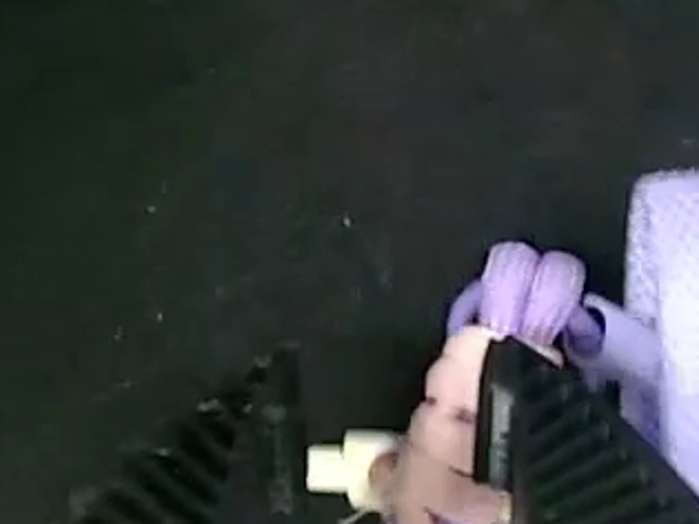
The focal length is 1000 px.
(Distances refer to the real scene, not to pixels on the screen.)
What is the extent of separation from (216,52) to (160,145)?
0.015m

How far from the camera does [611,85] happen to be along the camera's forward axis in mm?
124

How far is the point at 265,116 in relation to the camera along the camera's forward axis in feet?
0.423

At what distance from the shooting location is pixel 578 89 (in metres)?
0.124

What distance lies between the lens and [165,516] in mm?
99

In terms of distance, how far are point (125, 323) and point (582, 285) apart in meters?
0.064

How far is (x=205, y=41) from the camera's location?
0.412 ft

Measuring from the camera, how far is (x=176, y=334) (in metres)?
0.143

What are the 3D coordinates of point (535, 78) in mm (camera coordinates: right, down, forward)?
(23, -23, 124)

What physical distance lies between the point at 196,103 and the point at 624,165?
0.183 feet

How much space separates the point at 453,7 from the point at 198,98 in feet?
0.112

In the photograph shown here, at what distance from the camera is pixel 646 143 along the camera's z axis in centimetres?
12.7

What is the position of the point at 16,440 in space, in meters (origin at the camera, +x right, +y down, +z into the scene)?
(-0.049, 0.027, 0.152)

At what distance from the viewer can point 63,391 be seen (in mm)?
148

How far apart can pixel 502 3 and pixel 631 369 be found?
0.161ft

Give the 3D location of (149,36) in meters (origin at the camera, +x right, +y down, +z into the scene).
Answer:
(-0.025, -0.028, 0.126)

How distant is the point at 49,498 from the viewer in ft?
0.515

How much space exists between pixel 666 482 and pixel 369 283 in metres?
0.053
